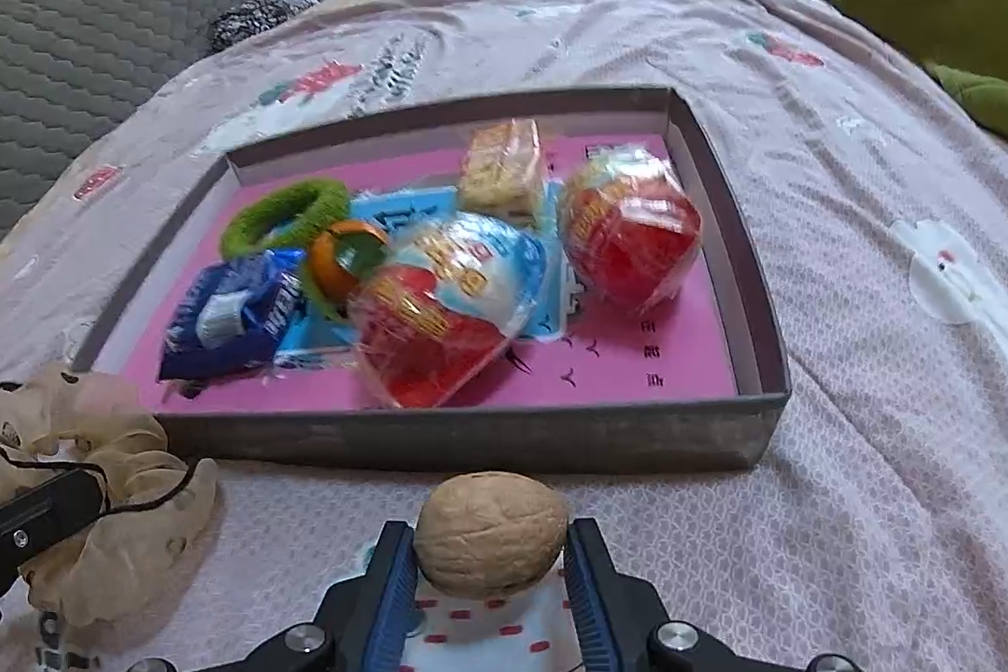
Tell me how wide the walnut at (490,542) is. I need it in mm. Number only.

33

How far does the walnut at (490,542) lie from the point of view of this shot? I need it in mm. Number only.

106

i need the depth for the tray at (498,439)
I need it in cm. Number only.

15

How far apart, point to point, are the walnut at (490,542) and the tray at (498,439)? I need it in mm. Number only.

48

